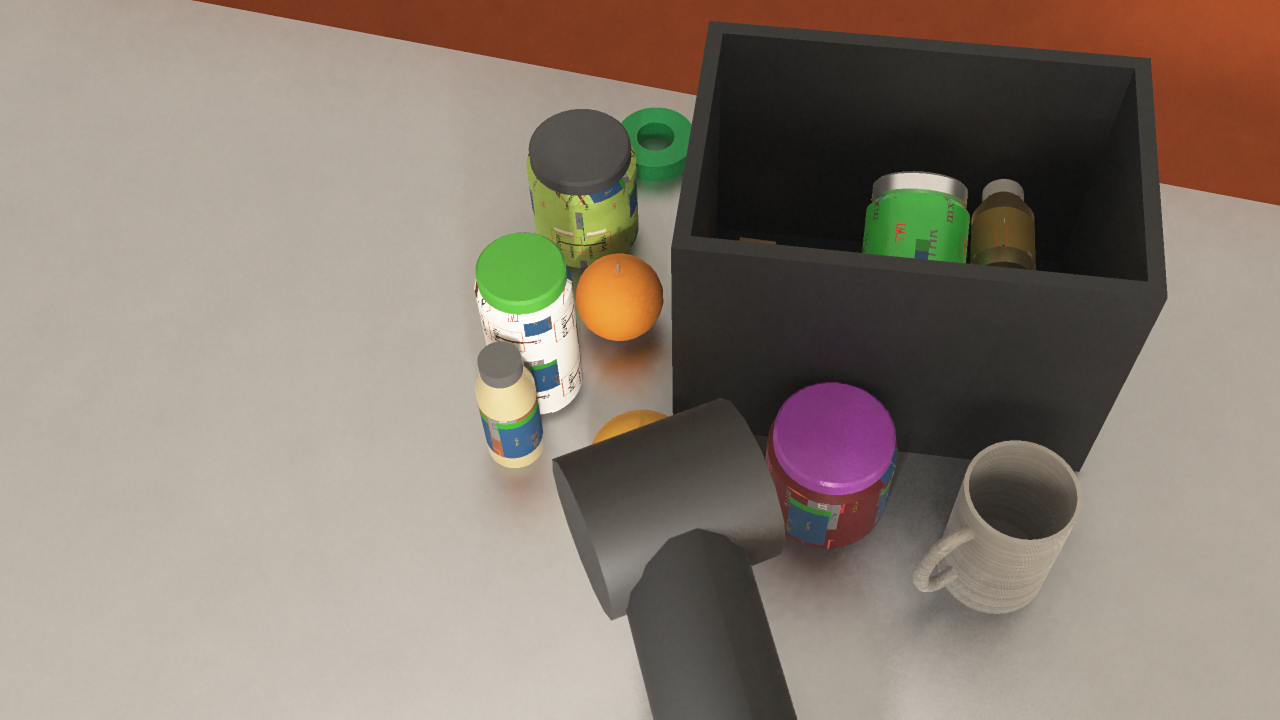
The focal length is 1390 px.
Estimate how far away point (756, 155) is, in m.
1.06
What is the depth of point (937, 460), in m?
1.02
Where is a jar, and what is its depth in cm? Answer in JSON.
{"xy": [831, 463], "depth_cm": 91.9}
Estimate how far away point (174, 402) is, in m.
1.07
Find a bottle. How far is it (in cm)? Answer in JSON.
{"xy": [508, 406], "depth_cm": 96.0}
